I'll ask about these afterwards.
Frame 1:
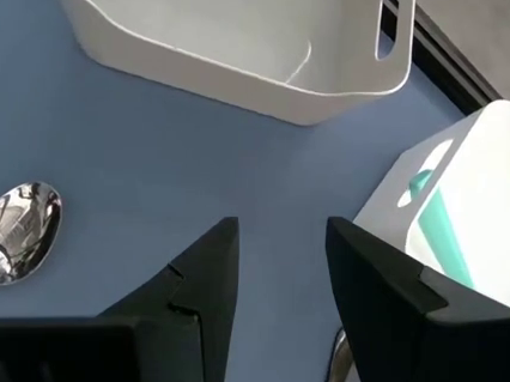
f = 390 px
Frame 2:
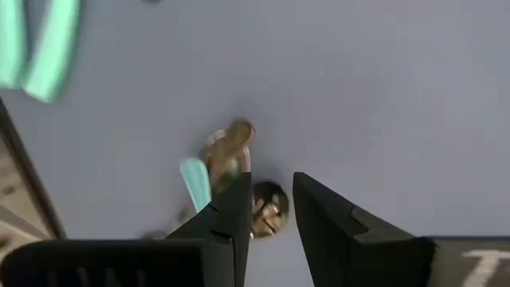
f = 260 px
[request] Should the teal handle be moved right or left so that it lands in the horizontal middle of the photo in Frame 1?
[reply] left
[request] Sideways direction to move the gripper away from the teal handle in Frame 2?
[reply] right
